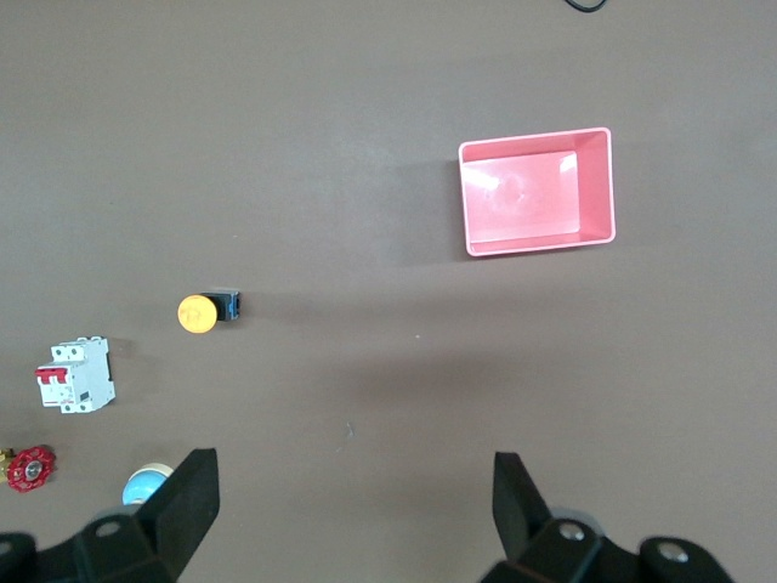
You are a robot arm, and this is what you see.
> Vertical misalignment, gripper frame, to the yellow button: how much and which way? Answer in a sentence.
In the gripper frame, the vertical correction needed to align with the yellow button is 4 mm up.
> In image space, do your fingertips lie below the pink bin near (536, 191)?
Yes.
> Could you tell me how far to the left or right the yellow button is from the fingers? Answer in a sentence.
Measured left/right from the fingertips, the yellow button sits 176 mm left.
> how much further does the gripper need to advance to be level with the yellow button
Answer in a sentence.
Only counting the approach direction, the yellow button is forward of the fingertip plane by 300 mm.
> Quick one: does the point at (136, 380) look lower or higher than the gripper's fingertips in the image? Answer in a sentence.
The point at (136, 380) is higher in the image.
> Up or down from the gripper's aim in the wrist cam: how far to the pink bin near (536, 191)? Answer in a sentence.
Viewed through the wrist-mounted camera, the pink bin is displaced vertically from the gripper's boresight by 130 mm up.
